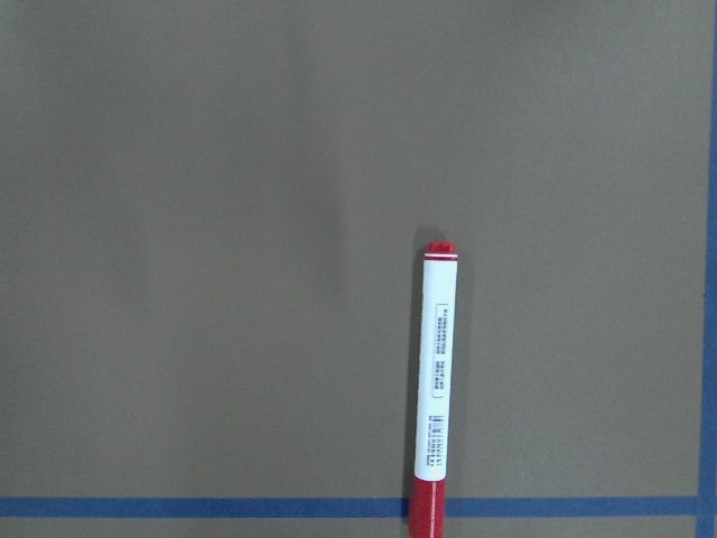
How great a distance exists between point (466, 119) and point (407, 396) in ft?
0.452

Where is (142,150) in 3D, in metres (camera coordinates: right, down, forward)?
(-0.101, -0.056, 0.244)

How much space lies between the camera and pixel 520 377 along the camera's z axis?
0.258 m

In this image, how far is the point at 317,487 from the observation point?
0.838 ft

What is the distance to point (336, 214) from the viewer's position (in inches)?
9.85

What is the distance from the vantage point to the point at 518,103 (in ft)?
0.826

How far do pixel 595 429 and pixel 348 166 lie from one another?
0.180 m

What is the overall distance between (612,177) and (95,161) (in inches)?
9.77

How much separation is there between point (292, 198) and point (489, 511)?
184mm

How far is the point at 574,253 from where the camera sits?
25.7 cm

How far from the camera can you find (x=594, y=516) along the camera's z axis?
0.264 metres

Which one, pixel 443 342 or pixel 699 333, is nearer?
pixel 443 342

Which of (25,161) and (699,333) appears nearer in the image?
(25,161)

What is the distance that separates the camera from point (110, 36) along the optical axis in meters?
0.241

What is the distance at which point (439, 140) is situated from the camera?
251 millimetres

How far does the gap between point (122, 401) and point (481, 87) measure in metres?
0.229

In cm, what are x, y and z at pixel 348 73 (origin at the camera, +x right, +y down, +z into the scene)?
(-0.5, -9.4, 24.7)

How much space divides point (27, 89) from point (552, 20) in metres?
0.250

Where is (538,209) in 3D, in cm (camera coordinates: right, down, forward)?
(8.8, -3.0, 25.5)

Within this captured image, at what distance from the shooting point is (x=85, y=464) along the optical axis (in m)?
0.249
